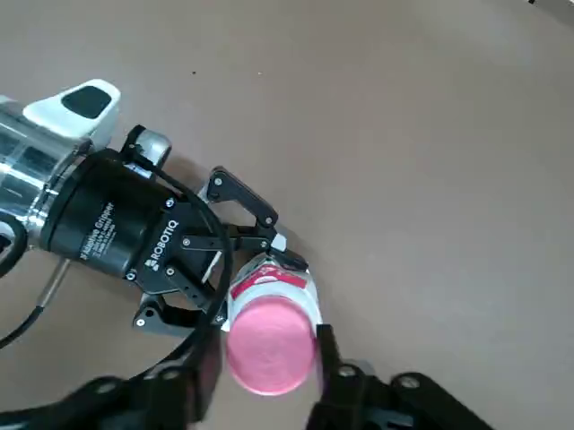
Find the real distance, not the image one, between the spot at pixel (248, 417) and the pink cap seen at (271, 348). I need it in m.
0.238m.
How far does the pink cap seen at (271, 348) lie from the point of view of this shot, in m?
0.151m.
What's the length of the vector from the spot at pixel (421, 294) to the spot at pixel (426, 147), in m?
0.156m.
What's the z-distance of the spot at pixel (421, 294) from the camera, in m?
0.358m.
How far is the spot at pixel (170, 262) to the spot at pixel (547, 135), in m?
0.409m.
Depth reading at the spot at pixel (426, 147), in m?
0.372m.
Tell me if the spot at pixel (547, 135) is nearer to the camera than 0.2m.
No.
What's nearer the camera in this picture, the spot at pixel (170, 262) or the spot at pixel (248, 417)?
The spot at pixel (170, 262).
